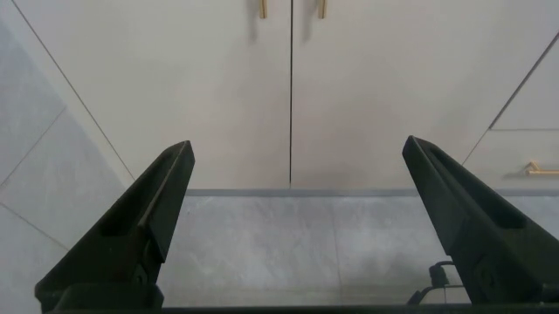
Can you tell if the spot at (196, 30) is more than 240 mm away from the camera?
yep

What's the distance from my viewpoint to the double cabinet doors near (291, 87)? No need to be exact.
495 mm

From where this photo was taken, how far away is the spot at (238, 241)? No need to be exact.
730 mm

